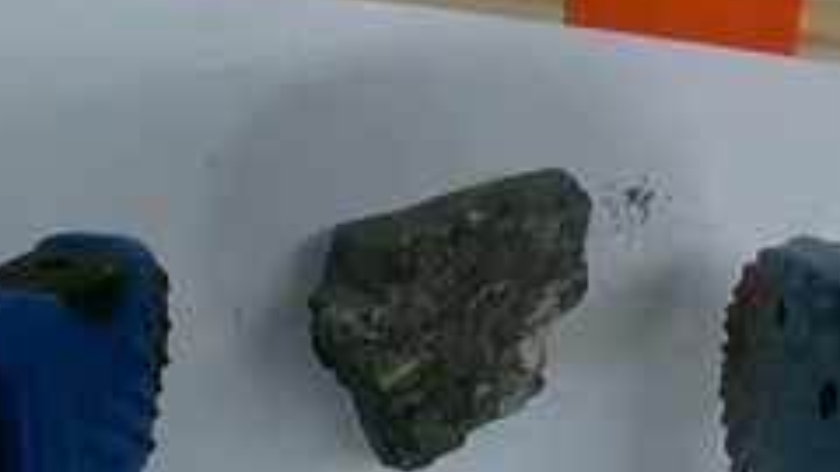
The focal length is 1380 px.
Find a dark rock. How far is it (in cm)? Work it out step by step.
Location: (439, 302)
Edge pixels: (322, 363), (584, 288)
Span in the image = √((584 − 322)² + (363 − 288)²) = 273 px
True span ≈ 2.5 cm
Depth = focal length × true span / span in the image = 1380 × 2.5 / 273 = 12.6 cm
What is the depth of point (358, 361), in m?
0.12
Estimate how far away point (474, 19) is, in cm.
12.5
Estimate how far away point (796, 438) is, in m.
0.12
